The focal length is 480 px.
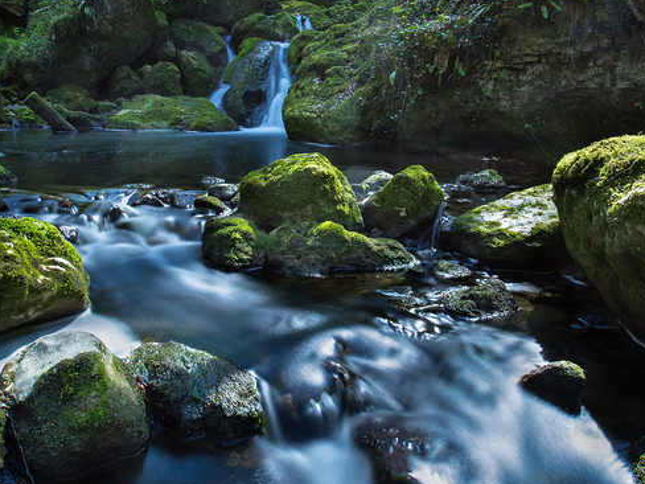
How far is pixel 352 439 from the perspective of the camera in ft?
10.4

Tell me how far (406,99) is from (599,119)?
390 cm

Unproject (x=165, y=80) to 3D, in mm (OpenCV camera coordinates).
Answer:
(-6371, -6588, 19055)

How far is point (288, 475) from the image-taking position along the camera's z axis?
288cm

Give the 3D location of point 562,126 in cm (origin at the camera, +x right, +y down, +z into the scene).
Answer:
(477, -232, 960)

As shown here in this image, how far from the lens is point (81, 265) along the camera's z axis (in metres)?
4.39

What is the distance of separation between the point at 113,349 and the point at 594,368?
3721 millimetres

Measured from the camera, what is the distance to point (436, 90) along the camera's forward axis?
10525mm

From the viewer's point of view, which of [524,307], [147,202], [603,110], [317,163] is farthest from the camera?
[603,110]

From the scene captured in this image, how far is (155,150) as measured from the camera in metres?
12.6

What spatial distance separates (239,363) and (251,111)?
51.1 feet

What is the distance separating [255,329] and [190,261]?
1.78 m

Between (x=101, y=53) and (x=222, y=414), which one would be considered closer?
(x=222, y=414)

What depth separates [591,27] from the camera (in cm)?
849

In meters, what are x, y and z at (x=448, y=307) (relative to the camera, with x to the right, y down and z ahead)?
(1.19, 0.61, 4.64)

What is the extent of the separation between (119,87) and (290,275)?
16857 millimetres

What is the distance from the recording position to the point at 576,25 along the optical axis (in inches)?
338

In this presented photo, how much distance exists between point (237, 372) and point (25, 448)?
4.12ft

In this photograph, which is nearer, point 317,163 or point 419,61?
point 317,163

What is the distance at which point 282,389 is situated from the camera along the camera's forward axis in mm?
3551

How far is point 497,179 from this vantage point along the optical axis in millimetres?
8821

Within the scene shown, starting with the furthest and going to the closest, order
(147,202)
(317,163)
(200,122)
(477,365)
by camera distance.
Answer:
(200,122)
(147,202)
(317,163)
(477,365)

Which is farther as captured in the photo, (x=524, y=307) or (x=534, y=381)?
(x=524, y=307)
